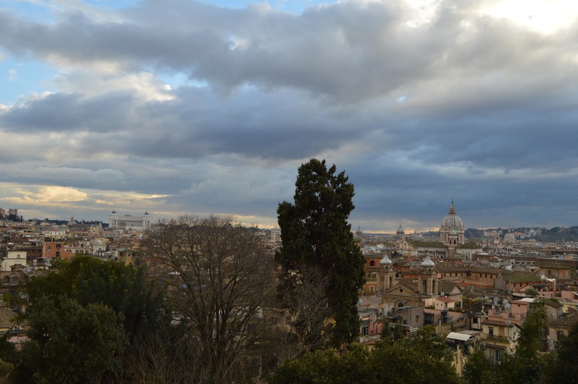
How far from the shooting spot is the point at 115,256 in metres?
75.2

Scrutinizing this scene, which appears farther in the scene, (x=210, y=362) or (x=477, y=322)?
(x=477, y=322)

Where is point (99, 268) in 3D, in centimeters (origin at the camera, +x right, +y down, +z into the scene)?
(-759, 306, 2281)

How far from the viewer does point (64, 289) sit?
2413 cm

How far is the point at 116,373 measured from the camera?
45.4ft

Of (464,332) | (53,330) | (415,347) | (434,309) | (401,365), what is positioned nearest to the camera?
(53,330)

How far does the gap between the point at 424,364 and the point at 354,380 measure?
5.78 feet

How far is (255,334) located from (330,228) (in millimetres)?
5769

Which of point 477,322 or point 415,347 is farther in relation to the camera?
point 477,322

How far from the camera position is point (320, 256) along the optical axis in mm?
23568

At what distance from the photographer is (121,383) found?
14.0 metres

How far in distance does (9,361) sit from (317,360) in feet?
38.8

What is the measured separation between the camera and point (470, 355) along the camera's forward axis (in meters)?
20.4

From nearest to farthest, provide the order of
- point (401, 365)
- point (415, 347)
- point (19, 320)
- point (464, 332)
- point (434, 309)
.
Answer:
point (401, 365) → point (415, 347) → point (19, 320) → point (464, 332) → point (434, 309)

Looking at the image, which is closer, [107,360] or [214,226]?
[107,360]

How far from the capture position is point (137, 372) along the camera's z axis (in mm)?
14993

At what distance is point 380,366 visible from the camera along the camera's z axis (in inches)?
553

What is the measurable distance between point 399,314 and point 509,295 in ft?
65.7

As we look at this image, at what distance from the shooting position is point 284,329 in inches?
909

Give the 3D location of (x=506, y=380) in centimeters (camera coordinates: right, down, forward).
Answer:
(695, 603, 1809)

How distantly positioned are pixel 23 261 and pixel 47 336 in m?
69.0

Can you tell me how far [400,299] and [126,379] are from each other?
43059mm

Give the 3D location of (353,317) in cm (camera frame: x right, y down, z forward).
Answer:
(262, 509, 2291)
